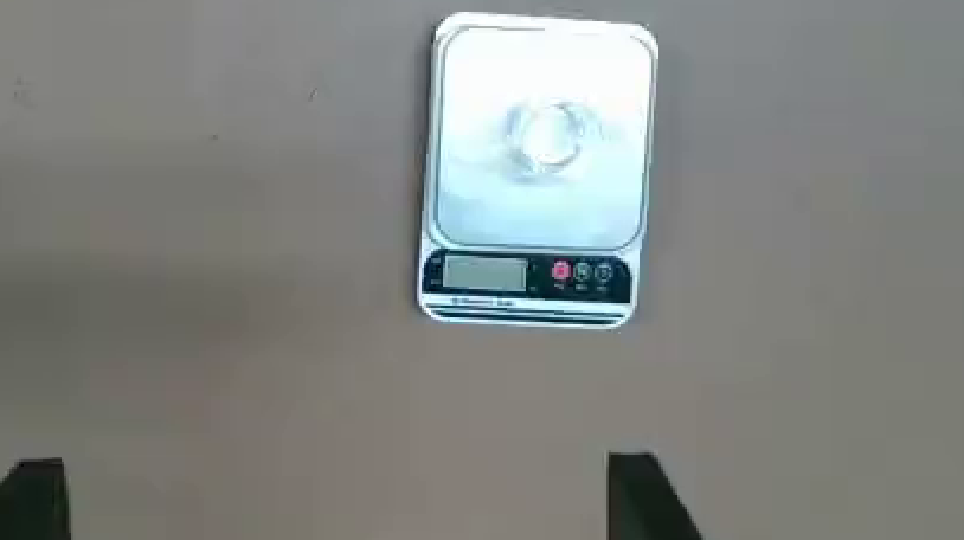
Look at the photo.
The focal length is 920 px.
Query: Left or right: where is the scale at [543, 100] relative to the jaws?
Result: From what I can see, right.
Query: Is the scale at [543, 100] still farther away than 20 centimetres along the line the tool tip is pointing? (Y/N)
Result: Y
